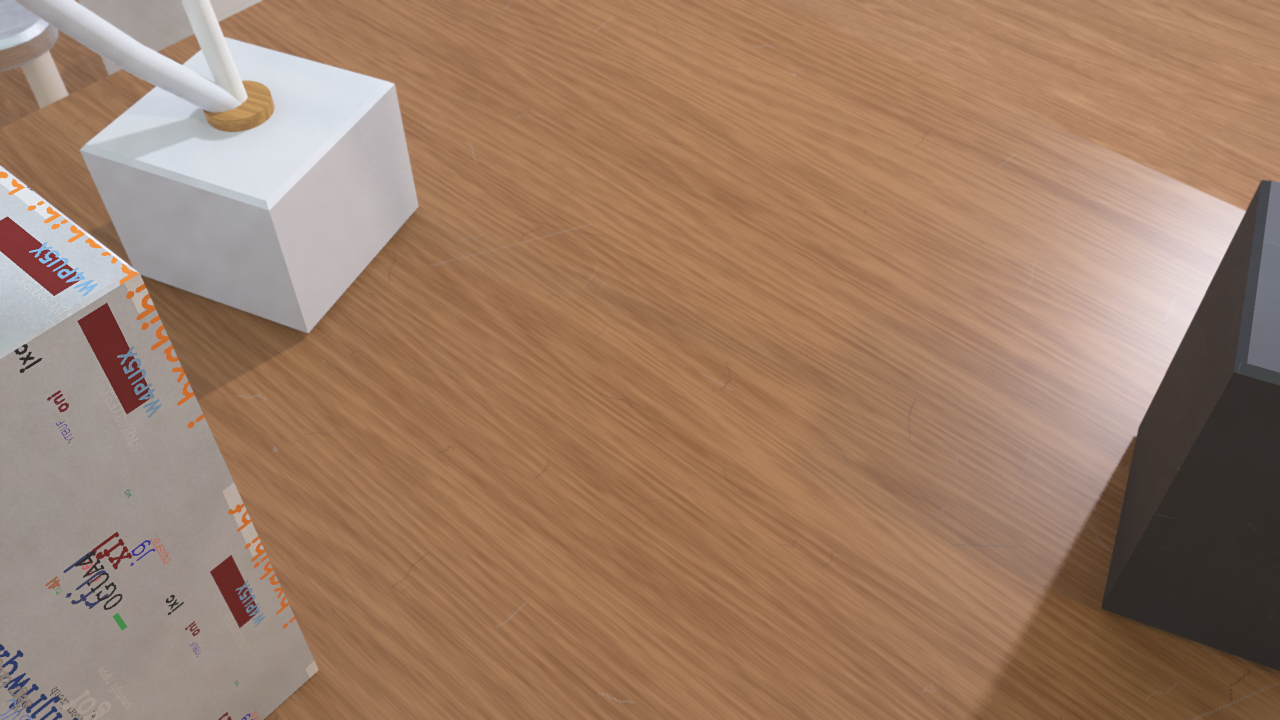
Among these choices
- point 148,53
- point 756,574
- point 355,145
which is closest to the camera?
point 756,574

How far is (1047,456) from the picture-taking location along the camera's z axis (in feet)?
1.297

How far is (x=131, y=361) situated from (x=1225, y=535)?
10.75 inches

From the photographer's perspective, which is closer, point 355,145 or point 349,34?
point 355,145

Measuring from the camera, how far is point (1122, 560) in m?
0.344

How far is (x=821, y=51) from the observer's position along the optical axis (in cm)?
55.7

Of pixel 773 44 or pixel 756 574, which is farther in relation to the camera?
pixel 773 44

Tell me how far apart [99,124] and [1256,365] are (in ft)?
1.550

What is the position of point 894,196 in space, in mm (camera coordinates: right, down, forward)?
(106, -68, 486)

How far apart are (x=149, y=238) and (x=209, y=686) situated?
195 millimetres

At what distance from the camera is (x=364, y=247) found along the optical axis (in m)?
0.452

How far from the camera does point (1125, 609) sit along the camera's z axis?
1.147ft

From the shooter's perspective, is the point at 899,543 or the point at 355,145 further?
the point at 355,145

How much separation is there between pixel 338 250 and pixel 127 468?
200mm

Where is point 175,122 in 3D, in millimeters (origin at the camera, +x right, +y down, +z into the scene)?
(-166, -85, 418)

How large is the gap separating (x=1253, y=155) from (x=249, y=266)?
1.618 meters

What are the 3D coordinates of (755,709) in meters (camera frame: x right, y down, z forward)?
(0.033, 0.100, 0.335)

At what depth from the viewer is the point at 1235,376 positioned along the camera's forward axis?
27.4 cm

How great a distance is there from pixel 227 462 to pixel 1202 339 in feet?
1.014

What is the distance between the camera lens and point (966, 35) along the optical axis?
1.864m

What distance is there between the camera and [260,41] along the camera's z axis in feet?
1.858

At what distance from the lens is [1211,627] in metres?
0.339

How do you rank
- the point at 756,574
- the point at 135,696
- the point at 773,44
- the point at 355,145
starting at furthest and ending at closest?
the point at 773,44
the point at 355,145
the point at 756,574
the point at 135,696
